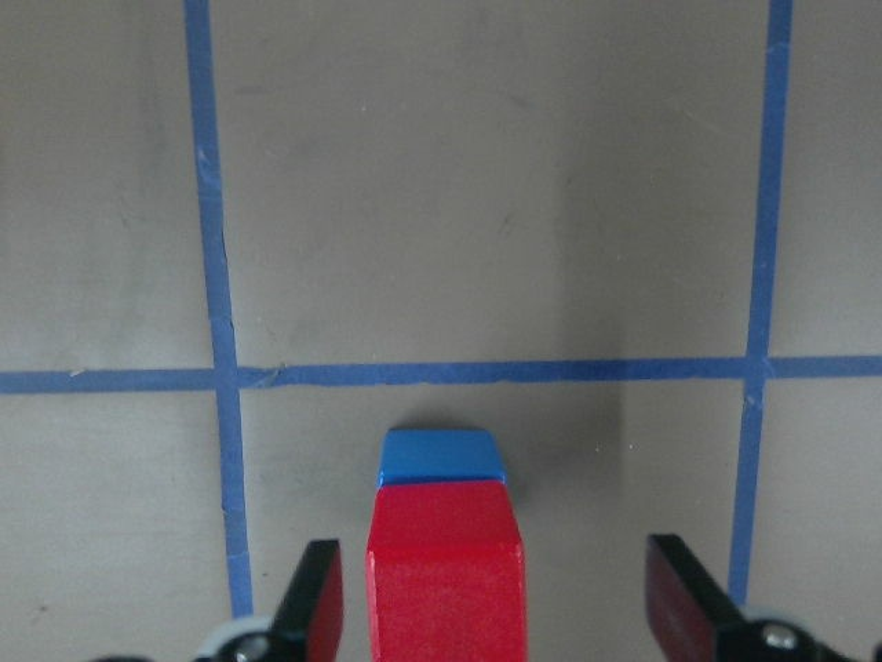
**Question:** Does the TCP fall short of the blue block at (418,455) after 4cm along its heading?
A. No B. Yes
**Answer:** B.

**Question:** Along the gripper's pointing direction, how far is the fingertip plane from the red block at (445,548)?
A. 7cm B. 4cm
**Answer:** B.

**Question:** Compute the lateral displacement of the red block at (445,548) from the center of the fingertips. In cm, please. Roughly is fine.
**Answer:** left by 1cm

